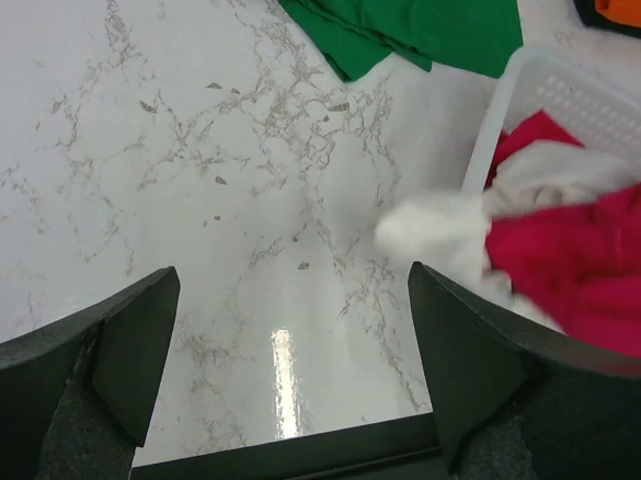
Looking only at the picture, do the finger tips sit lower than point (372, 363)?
No.
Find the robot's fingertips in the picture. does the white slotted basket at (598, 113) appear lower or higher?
Higher.
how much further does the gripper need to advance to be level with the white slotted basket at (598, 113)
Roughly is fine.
26 centimetres.
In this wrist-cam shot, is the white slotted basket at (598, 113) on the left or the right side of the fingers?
Right.
